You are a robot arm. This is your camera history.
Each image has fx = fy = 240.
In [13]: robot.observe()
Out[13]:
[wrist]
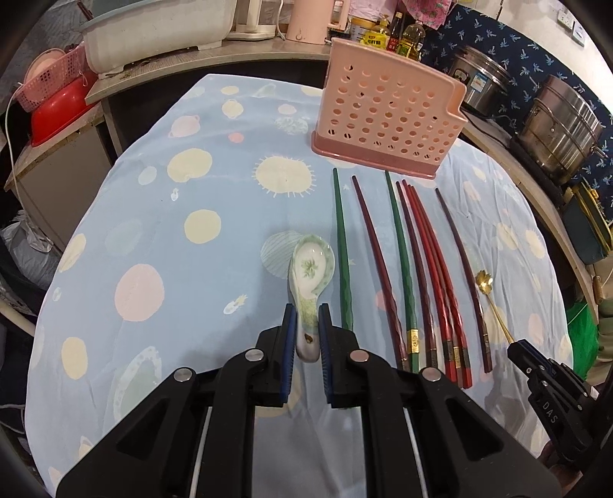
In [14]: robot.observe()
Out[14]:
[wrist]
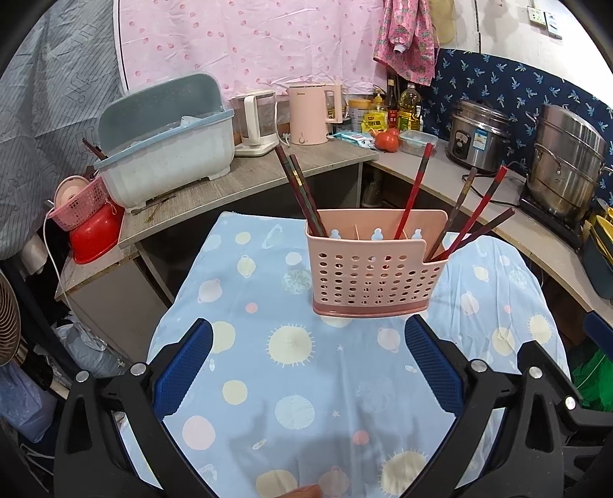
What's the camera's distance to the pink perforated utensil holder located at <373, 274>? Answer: 279 mm.
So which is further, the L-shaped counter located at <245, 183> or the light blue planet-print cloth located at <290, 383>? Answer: The L-shaped counter is further away.
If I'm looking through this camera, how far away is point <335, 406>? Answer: That's 238 mm.
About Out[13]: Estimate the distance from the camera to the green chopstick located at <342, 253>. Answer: I'd estimate 198 mm.
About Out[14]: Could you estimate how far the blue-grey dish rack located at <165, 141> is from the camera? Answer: 449 mm, roughly.
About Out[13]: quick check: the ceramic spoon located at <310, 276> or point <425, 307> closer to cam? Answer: Going with the ceramic spoon located at <310, 276>.
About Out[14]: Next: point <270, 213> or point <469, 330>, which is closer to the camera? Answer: Going with point <469, 330>.
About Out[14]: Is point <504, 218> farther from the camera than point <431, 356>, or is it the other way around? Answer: Point <504, 218> sits farther back.
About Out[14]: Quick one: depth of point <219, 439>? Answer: It's roughly 201 mm from the lens.
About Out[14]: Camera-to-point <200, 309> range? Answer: Looks like 352 mm.
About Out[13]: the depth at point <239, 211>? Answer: The camera is 205 mm from point <239, 211>.
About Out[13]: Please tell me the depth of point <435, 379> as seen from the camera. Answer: Depth: 58 mm.
